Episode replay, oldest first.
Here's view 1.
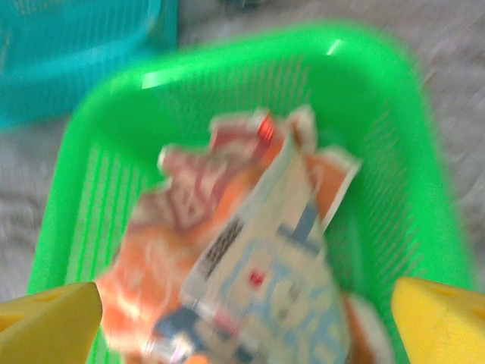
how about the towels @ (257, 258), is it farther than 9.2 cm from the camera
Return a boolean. true
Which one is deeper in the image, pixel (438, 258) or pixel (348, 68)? pixel (348, 68)
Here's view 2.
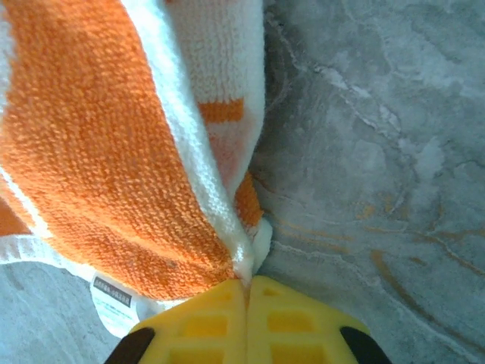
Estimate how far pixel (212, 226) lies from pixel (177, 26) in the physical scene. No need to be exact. about 5 cm
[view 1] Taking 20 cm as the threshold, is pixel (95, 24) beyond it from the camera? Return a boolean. true
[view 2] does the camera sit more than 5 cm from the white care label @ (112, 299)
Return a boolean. true
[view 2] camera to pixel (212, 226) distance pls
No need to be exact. about 8 cm
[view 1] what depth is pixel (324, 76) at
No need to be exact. about 23 cm
